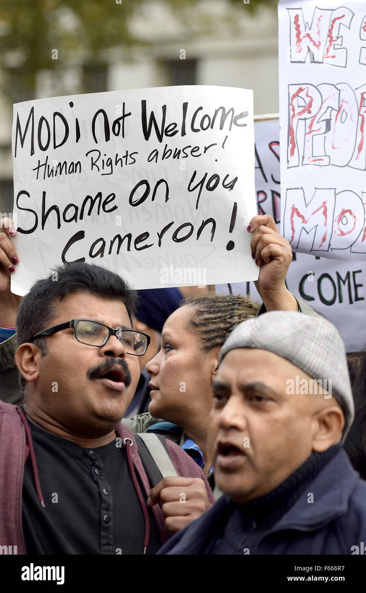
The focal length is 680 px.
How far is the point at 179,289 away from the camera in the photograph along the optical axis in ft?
11.0

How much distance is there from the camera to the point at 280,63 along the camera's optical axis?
2697 millimetres

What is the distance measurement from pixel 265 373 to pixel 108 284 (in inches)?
28.7

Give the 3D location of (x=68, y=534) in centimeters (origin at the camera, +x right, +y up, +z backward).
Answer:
(-29, -61, -175)

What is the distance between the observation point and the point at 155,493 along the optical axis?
1.82m

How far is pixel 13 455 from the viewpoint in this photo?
5.69ft

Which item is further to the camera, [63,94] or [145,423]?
[63,94]

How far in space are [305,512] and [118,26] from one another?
4608 mm

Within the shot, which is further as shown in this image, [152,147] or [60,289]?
[152,147]

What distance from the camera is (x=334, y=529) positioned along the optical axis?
1.45 meters

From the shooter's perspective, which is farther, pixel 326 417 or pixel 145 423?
pixel 145 423

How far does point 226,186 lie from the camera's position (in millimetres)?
2391

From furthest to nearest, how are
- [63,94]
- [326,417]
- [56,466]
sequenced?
[63,94] → [56,466] → [326,417]

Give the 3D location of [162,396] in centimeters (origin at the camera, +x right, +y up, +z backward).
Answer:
(-7, -34, -229)

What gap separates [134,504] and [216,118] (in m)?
1.35

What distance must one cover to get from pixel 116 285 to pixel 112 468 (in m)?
0.54

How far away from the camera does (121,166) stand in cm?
243

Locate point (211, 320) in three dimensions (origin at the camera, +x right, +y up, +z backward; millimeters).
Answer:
(103, -84, -2402)

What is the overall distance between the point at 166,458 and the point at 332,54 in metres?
1.74

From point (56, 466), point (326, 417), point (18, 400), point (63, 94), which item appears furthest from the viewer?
point (63, 94)

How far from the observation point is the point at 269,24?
512 cm

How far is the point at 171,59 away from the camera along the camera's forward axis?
5.66 metres

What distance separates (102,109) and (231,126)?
0.47 meters
